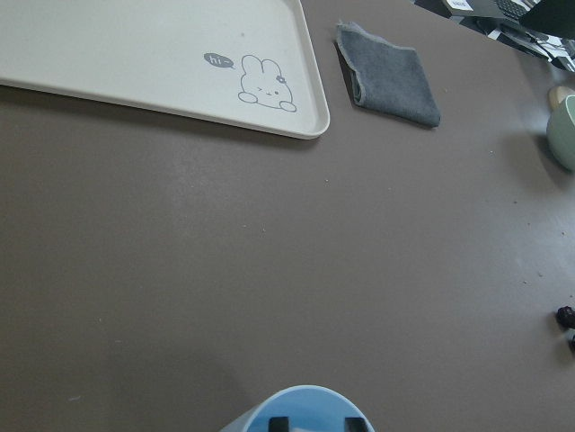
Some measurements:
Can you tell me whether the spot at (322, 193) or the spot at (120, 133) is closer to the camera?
spot at (120, 133)
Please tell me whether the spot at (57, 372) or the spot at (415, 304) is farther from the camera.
spot at (415, 304)
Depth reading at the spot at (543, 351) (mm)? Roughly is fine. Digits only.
408
